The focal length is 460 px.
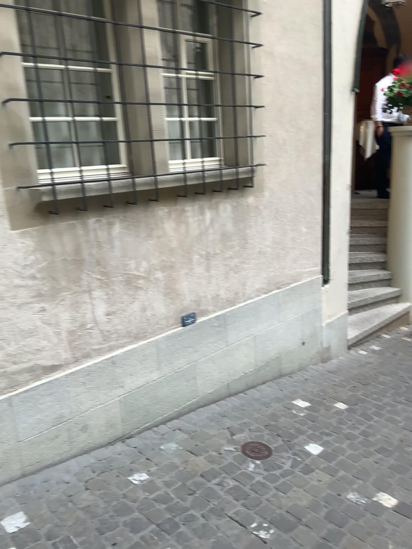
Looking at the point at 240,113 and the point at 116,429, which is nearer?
the point at 116,429

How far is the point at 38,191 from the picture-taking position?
221 cm

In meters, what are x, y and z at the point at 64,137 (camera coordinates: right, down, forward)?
(-0.74, -0.69, 2.38)

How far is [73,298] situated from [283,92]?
2146mm

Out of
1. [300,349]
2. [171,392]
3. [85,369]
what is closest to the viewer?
[85,369]

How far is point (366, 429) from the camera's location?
3.07 metres

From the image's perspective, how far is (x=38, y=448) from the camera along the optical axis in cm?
242

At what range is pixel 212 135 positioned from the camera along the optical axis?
3.19 m

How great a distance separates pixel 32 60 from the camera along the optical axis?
212cm

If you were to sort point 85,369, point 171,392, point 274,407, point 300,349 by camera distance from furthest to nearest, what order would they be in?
point 300,349 → point 274,407 → point 171,392 → point 85,369

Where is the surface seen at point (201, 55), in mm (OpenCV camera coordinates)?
(-22, -1418, 3039)

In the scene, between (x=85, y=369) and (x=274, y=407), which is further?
(x=274, y=407)

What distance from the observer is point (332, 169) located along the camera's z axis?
12.9ft

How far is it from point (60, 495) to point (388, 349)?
11.6 feet

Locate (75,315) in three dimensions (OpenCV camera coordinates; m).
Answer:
(-0.70, 0.25, 2.47)

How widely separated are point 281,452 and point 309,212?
1.95 metres

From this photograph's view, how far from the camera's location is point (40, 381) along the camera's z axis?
2.37m

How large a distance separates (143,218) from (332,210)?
2.01 meters

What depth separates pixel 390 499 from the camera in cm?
236

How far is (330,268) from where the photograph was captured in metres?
4.12

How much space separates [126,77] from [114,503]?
2.25 m

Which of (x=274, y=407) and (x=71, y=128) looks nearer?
(x=71, y=128)

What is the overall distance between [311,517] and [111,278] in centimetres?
159
